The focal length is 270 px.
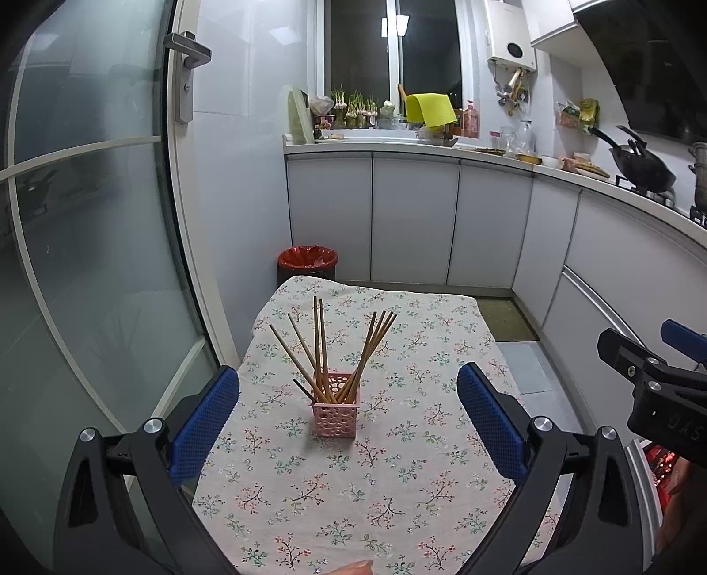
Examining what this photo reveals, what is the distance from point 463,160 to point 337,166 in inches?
22.31

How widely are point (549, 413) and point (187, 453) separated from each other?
1066 millimetres

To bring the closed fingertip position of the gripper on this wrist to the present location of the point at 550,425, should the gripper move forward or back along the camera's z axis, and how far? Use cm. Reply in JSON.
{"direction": "back", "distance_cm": 7.0}

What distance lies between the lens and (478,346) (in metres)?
0.607

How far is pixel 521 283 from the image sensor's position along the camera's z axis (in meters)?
1.206

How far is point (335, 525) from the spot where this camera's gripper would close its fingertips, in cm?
32.9

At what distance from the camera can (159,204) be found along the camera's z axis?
1.054 feet

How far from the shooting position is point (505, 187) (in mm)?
1056

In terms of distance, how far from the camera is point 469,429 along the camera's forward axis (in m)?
0.413

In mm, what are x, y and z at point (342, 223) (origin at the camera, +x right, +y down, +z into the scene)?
(-28, -321, 1247)

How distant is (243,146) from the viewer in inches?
29.10

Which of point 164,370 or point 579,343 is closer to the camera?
point 164,370

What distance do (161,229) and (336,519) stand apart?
499 millimetres

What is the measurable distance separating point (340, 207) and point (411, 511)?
1.164 m

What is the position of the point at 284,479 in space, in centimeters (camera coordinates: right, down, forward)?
(-10.0, 29.2, 34.5)

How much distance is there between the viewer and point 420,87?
139.2cm

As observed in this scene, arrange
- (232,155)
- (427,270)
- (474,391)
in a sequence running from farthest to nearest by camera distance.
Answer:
1. (427,270)
2. (232,155)
3. (474,391)

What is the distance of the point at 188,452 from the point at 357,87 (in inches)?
76.91

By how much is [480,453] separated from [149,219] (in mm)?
640

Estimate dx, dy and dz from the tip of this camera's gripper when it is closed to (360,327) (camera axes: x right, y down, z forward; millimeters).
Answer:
(30, 54, 561)

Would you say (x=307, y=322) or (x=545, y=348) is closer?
(x=307, y=322)

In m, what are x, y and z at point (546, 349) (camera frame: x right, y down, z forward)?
(0.883, 0.255, 0.959)

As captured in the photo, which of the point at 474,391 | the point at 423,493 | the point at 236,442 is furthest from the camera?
the point at 236,442

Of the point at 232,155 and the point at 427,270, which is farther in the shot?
the point at 427,270

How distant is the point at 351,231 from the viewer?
1.263 m

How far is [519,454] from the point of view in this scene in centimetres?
5.8

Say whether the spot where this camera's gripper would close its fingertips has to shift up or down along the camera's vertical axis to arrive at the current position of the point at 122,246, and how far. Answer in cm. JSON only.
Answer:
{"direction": "up", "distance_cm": 9.5}
